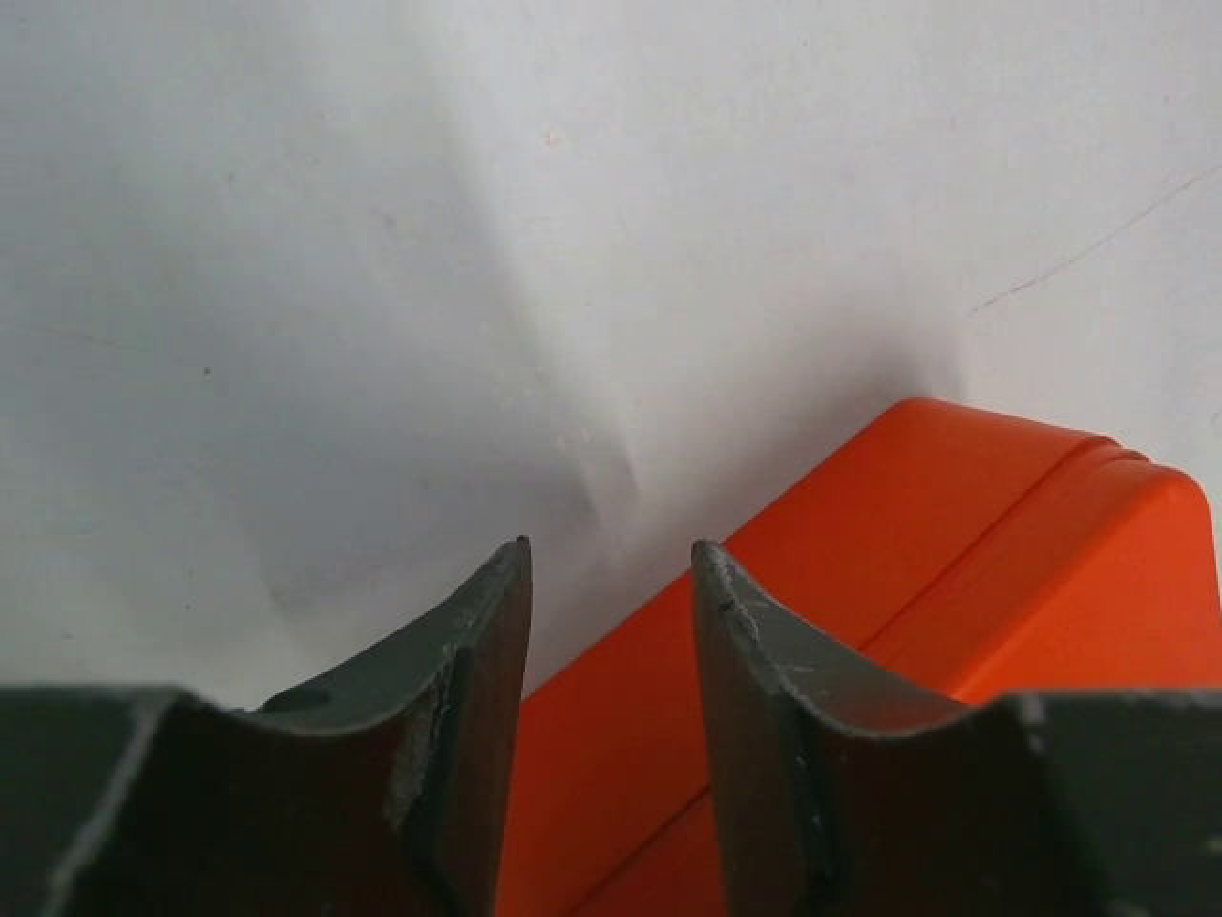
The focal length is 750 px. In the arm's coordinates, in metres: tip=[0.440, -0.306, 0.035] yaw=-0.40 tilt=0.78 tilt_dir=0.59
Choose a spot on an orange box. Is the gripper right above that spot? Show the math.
Orange box: at (986, 553)
Spot straight below the gripper: (565, 523)
Offset right in the picture ≈ 0.068 m
Offset up in the picture ≈ -0.002 m
Picture right, in the arm's axes = (cos(yaw), sin(yaw)) = (cos(-0.40), sin(-0.40)) = (0.921, -0.389)
Picture up, in the arm's axes = (-sin(yaw), cos(yaw)) = (0.389, 0.921)
Move = offset right × picture right + offset up × picture up = 0.068 × (0.921, -0.389) + (-0.002) × (0.389, 0.921) = (0.062, -0.028) m
Goal = tip + move = (0.440, -0.306) + (0.062, -0.028) = (0.502, -0.334) m
Length of the move = √(0.062² + (-0.028)²) = 0.068 m
Lined up (within 0.02 m)? 0.068 ≥ 0.02, so no
